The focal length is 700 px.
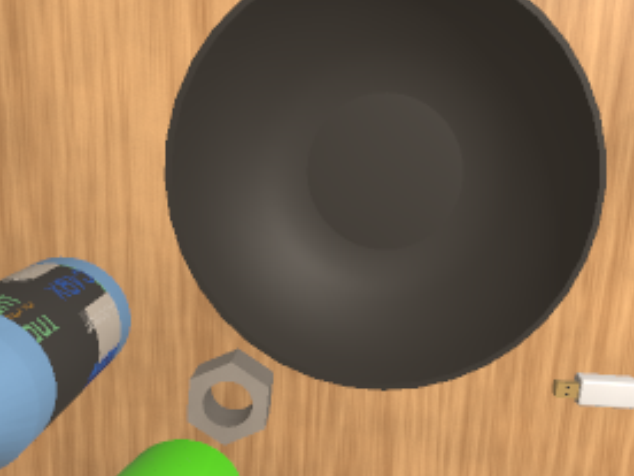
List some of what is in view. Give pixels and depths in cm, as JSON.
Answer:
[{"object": "nut", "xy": [226, 417], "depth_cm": 36.2}, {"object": "plug", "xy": [602, 389], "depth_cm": 34.4}, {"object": "bowl", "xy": [384, 169], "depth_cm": 33.9}]

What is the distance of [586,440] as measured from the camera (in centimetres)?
36.3

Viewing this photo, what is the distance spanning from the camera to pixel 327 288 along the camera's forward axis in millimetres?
343

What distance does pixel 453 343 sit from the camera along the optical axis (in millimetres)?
320

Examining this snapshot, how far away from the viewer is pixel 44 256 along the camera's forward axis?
36.2 cm
